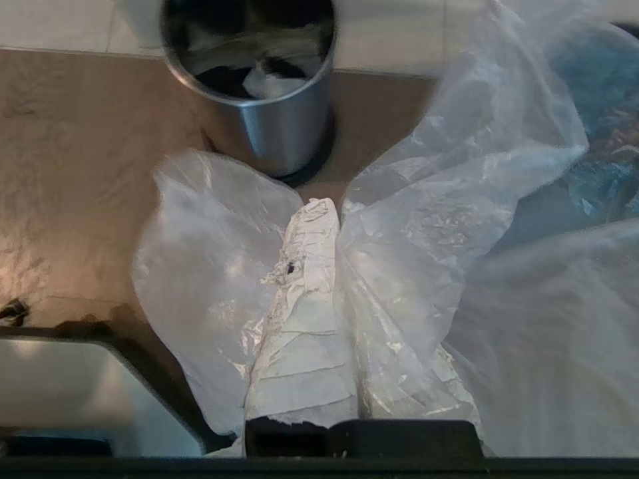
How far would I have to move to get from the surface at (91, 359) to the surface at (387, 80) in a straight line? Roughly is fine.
I get 0.67 metres.
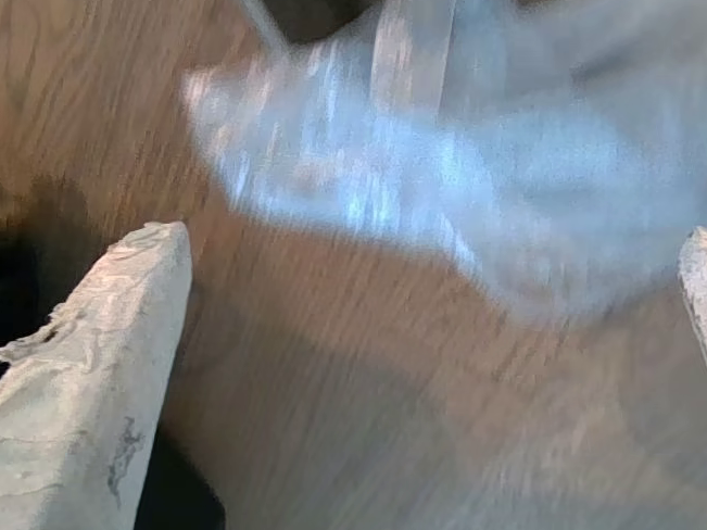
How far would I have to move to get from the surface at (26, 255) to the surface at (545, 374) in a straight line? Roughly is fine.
I get 0.40 metres.
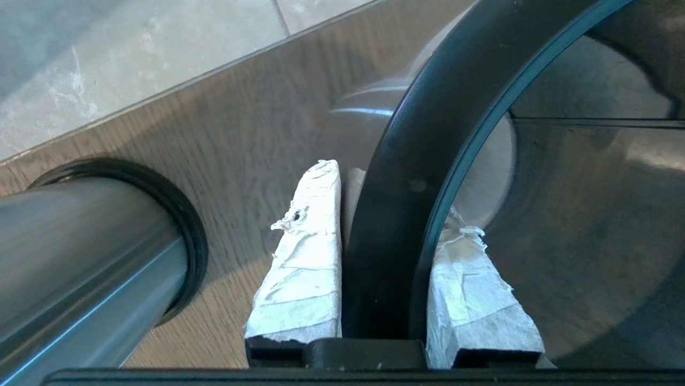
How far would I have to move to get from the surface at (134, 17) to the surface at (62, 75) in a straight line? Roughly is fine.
I get 0.11 metres.
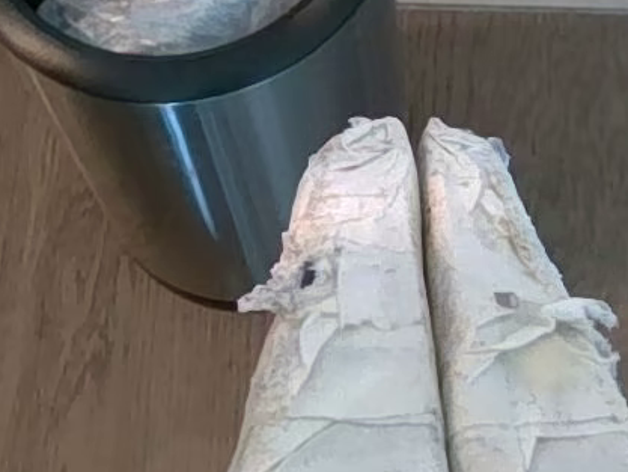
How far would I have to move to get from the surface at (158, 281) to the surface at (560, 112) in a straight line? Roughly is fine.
I get 0.36 metres.
